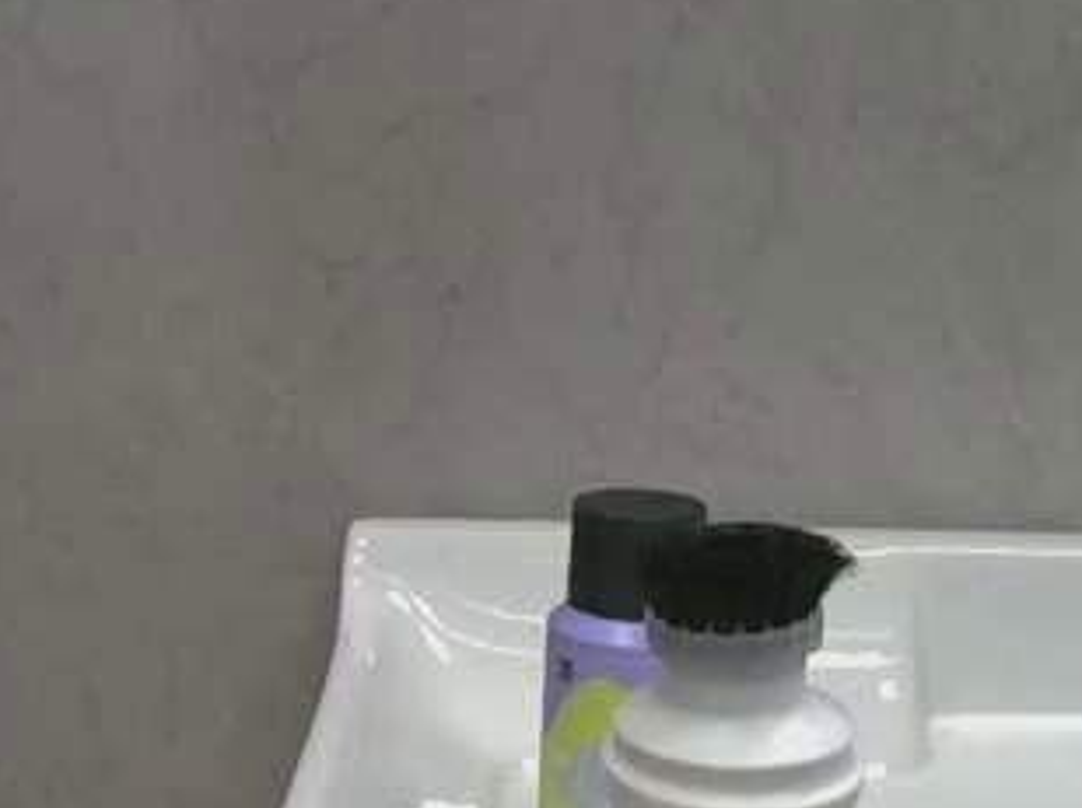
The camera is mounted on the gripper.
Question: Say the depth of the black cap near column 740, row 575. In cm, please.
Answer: 20.7 cm or so.

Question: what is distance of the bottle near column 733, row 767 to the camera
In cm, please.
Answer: It's roughly 20.4 cm from the lens.

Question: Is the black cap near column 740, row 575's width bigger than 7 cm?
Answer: no

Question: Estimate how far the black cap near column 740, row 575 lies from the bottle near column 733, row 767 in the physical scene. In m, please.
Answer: Straight line: 0.029 m.

